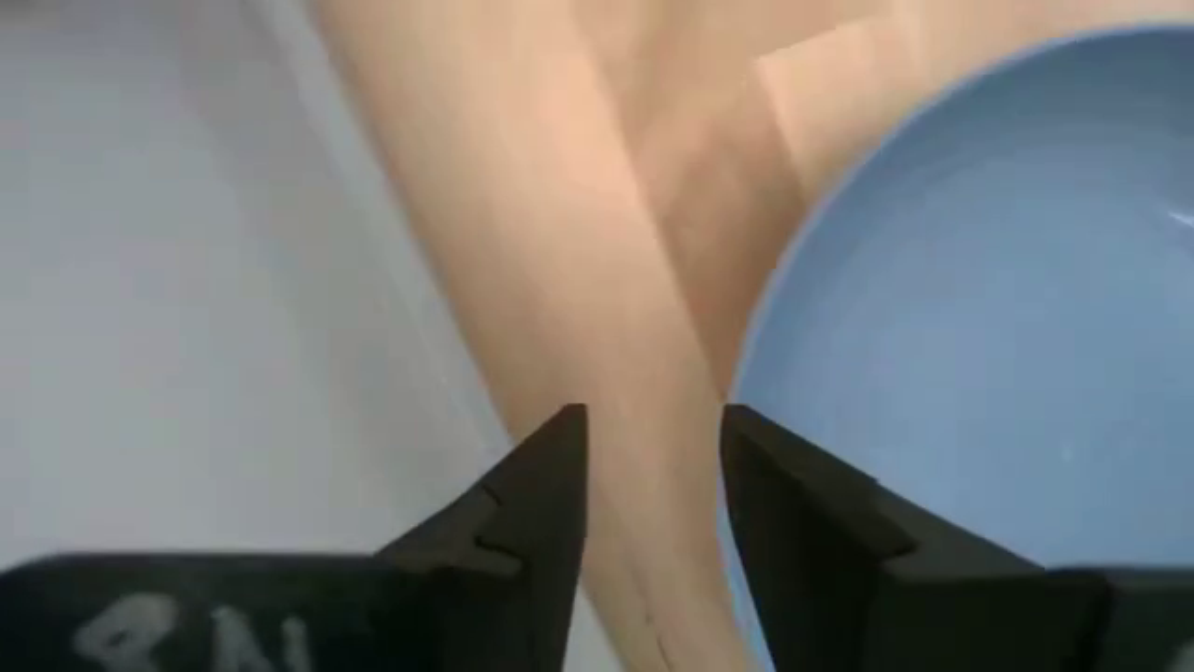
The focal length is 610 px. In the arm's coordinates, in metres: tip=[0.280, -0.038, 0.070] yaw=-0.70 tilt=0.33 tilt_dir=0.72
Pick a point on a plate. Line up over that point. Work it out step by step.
Plate: pixel (971, 355)
Where the gripper would land: (616, 383)
Gap right in the image ~ 0.110 m
Gap up in the image ~ 0.009 m
Image right, in the arm's axes = (cos(yaw), sin(yaw)) = (cos(-0.70), sin(-0.70)) = (0.765, -0.644)
Image up, in the arm's axes = (-sin(yaw), cos(yaw)) = (0.644, 0.765)
Move = gap right * image right + gap up * image up = 0.110 * (0.765, -0.644) + 0.009 * (0.644, 0.765) = (0.090, -0.064) m
Goal = tip + move = (0.280, -0.038) + (0.090, -0.064) = (0.370, -0.102) m
Distance to move = sqrt(0.090**2 + (-0.064)**2) = 0.110 m
Lined up before moving (within 0.02 m)? 0.110 >= 0.02, so no
